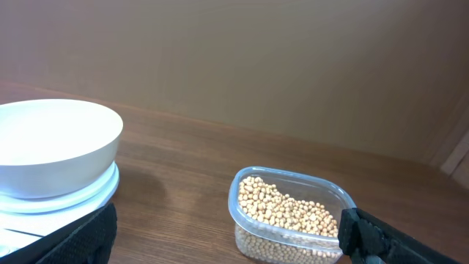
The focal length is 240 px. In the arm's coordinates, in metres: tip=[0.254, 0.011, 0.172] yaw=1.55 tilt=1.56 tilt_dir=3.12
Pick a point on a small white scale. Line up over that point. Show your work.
Small white scale: pixel (34, 216)
Where the gripper would land: below the picture
Gap right in the picture ≈ -0.196 m
Gap up in the picture ≈ 0.124 m
Picture right, in the arm's axes = (cos(yaw), sin(yaw)) = (cos(1.55), sin(1.55)) = (0.021, 1.000)
Picture up, in the arm's axes = (-sin(yaw), cos(yaw)) = (-1.000, 0.021)
Move = gap right × picture right + gap up × picture up = -0.196 × (0.021, 1.000) + 0.124 × (-1.000, 0.021) = (-0.128, -0.193) m
New position = tip + move = (0.254, 0.011) + (-0.128, -0.193) = (0.126, -0.182) m
Length of the move = √((-0.128)² + (-0.193)²) = 0.232 m
Lined up to begin with (within 0.02 m)? 0.232 ≥ 0.02, so no
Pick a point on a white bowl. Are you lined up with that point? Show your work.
White bowl: pixel (61, 132)
Where the gripper would land: below the picture
Gap right in the picture ≈ -0.243 m
Gap up in the picture ≈ 0.249 m
Picture right, in the arm's axes = (cos(yaw), sin(yaw)) = (cos(1.55), sin(1.55)) = (0.021, 1.000)
Picture up, in the arm's axes = (-sin(yaw), cos(yaw)) = (-1.000, 0.021)
Move = gap right × picture right + gap up × picture up = -0.243 × (0.021, 1.000) + 0.249 × (-1.000, 0.021) = (-0.254, -0.238) m
New position = tip + move = (0.254, 0.011) + (-0.254, -0.238) = (0.000, -0.227) m
Length of the move = √((-0.254)² + (-0.238)²) = 0.348 m
Lined up (within 0.02 m)? 0.348 ≥ 0.02, so no
